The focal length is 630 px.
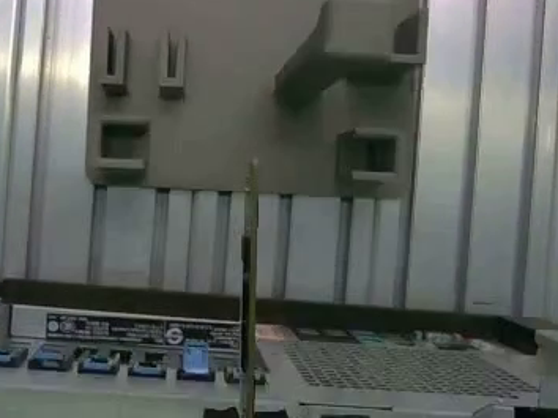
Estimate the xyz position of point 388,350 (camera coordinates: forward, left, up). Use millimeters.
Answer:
(348, -59, -77)

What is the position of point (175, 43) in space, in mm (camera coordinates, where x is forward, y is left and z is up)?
(377, 64, 102)

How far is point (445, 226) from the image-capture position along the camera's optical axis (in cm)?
42.0

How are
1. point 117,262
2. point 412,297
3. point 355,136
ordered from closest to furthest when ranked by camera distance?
point 355,136
point 117,262
point 412,297

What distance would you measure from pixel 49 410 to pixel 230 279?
187mm

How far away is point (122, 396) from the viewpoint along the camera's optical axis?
0.742ft

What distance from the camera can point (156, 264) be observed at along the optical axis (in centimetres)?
39.3

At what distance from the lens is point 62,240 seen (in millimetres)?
384

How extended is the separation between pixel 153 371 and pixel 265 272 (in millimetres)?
159

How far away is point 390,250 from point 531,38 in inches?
6.64

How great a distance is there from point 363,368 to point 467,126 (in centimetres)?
19.4

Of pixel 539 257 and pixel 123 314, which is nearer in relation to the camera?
pixel 123 314

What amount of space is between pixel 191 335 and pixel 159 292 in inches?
1.27

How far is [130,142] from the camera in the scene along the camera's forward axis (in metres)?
0.371

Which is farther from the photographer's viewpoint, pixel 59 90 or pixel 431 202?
pixel 431 202

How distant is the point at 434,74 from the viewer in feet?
1.371

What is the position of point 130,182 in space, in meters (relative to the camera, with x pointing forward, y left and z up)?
(0.384, 0.094, 0.017)

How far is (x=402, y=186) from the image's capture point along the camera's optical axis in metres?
0.413

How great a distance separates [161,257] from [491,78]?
0.245 meters

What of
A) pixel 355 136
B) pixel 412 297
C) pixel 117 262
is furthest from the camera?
pixel 412 297

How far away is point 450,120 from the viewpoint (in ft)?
1.378

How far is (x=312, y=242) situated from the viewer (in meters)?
0.407
